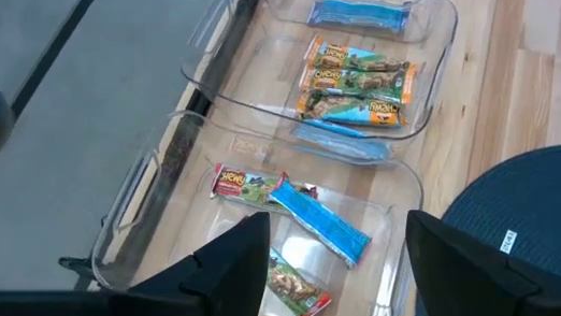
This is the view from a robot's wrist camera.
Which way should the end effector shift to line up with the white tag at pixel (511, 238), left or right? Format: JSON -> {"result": "right"}
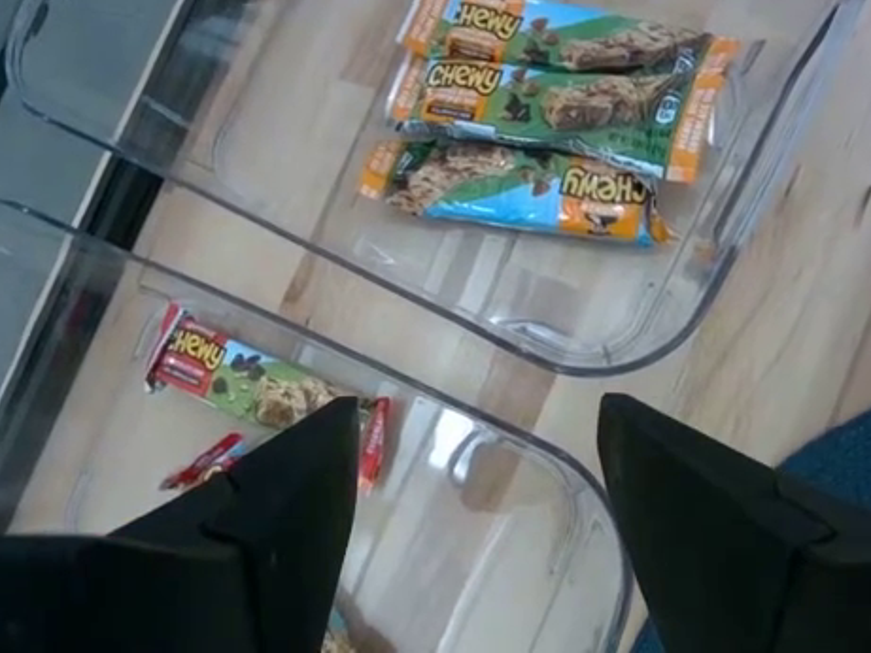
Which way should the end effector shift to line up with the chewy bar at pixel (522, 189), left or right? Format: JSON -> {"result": "right"}
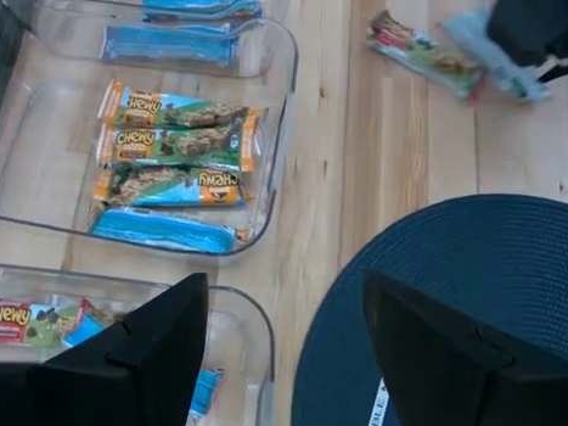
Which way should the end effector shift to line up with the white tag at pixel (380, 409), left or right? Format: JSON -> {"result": "right"}
